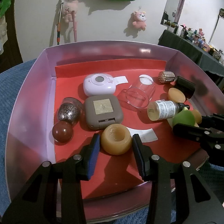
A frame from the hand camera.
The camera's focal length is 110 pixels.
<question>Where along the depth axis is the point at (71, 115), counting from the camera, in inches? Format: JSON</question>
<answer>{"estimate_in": 4.6}</answer>
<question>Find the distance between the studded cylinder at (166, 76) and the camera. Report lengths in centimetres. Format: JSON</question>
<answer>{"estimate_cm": 18.9}</answer>
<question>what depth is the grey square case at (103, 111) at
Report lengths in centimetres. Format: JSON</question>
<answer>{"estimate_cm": 13.0}</answer>
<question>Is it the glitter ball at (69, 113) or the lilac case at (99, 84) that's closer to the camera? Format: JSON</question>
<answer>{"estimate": "glitter ball"}</answer>
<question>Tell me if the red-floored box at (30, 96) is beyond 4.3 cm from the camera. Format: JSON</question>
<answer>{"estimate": true}</answer>
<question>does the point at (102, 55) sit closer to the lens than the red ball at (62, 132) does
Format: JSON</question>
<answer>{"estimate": false}</answer>
